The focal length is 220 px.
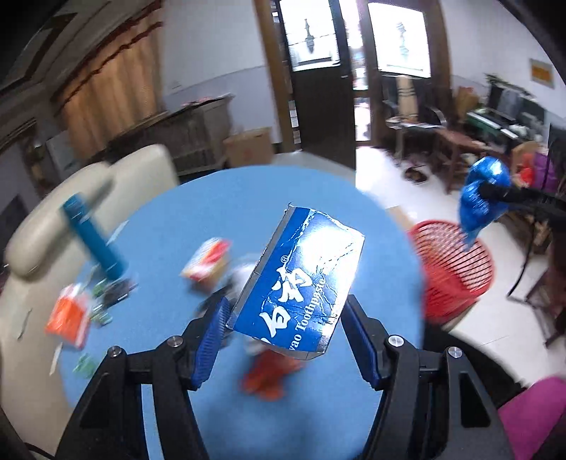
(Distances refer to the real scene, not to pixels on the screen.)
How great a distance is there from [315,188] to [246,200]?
18.5cm

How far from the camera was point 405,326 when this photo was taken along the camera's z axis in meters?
0.25

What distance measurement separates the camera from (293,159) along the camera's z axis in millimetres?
2313

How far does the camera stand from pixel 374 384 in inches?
2.37

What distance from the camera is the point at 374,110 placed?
6.669 ft

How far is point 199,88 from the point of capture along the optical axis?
6.516 ft

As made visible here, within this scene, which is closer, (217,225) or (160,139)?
(217,225)

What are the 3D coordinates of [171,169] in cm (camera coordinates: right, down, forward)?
(-55.8, -37.0, 94.7)

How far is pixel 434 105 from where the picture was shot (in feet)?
5.45

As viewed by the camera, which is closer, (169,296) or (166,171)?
(169,296)

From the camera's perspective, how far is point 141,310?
341 mm

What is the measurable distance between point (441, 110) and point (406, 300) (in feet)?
8.95

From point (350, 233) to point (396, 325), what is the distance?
21.8 centimetres

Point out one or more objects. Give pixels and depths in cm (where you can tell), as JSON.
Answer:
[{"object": "red-and-white carton", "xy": [209, 259], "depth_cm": 34.9}, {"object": "red slatted plastic basket", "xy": [456, 269], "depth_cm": 44.6}, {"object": "round blue tabletop", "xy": [219, 212], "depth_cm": 54.6}, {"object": "cream leather sofa", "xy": [88, 187]}, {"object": "teal cylindrical bottle", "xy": [94, 238]}, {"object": "orange carton", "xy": [69, 318]}]

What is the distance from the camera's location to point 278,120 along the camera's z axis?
7.380ft

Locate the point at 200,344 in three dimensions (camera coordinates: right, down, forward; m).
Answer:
(-0.031, 0.038, 0.072)

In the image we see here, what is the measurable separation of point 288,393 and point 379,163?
2.26 m

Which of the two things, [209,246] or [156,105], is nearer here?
[209,246]
